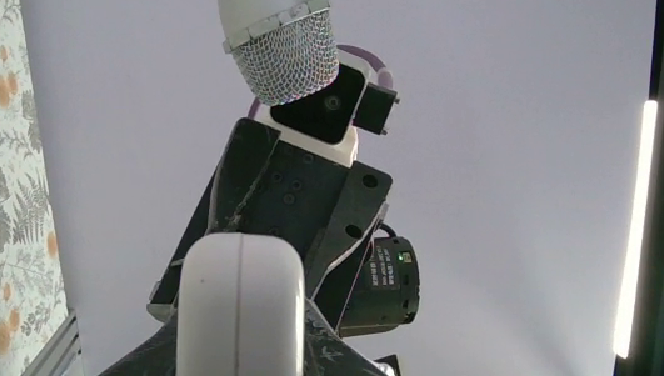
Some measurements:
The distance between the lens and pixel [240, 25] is 22.2 cm.
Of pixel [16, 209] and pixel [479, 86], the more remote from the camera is pixel [479, 86].
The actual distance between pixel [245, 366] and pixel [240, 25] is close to 18.2 cm.
